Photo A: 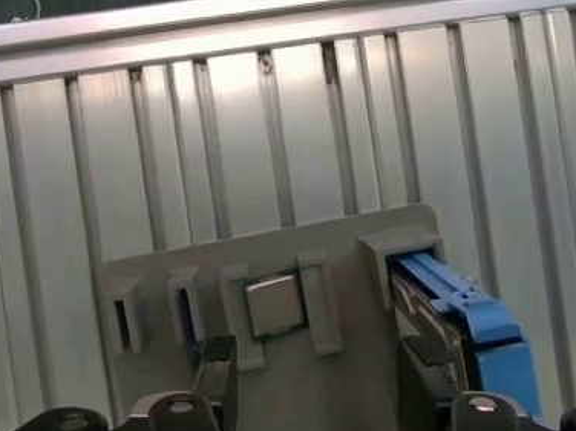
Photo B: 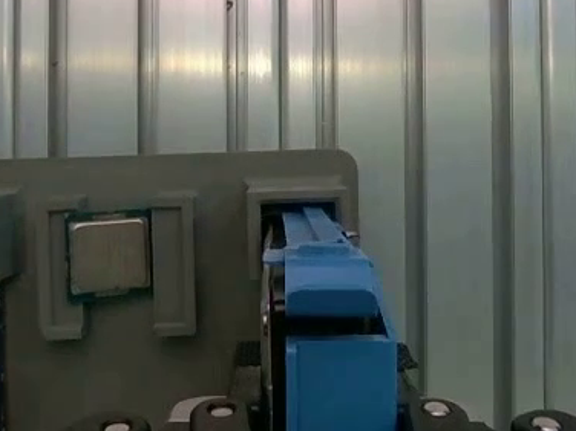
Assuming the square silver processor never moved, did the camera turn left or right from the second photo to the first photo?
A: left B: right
A
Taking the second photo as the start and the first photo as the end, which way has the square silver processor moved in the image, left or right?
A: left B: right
B
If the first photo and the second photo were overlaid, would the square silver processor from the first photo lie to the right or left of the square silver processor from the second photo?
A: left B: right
B
